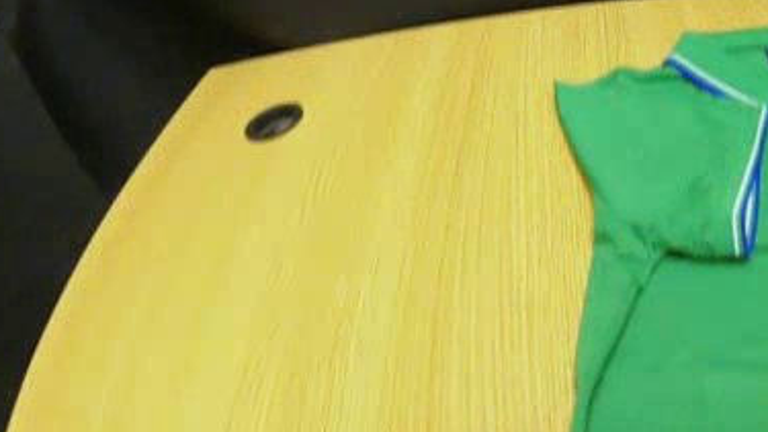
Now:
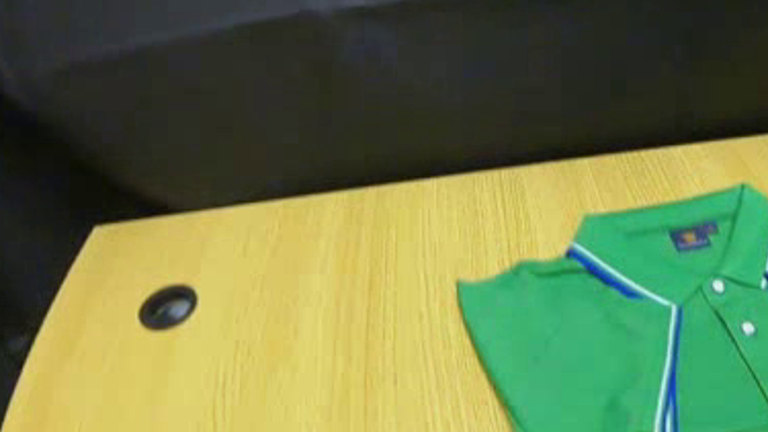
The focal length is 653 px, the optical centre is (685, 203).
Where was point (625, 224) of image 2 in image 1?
[722, 42]
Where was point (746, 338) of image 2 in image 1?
out of view
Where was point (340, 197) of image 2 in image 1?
[451, 32]
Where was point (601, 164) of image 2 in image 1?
[702, 0]
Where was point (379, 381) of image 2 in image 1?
[471, 167]
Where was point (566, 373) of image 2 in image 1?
[653, 157]
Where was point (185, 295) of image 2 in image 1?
[291, 112]
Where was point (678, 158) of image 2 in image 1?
out of view
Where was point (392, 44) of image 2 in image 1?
out of view
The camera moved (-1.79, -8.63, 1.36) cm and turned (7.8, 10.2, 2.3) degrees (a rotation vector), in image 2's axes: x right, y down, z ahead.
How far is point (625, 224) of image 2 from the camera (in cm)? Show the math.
Match in image 1: (722, 42)
Lens distortion: too large to triangulate
Depth ≈ 48.8 cm
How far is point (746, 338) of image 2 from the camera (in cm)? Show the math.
Match in image 1: out of view, so can't triangulate
Depth ≈ 39.0 cm
